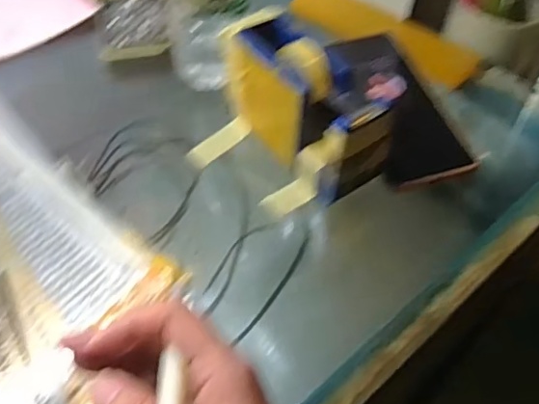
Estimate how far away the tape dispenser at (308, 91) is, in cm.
38.8
